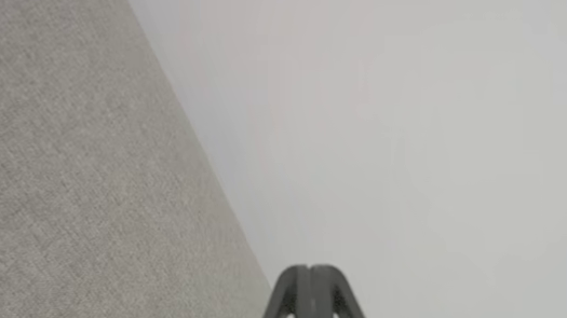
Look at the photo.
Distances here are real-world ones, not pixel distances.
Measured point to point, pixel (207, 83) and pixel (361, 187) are 20.2 centimeters apart.
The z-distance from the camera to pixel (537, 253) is 60.5 centimeters.
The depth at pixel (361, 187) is 60.3 centimeters.
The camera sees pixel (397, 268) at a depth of 64.0 centimeters.
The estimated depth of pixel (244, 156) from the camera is 61.2 centimeters.
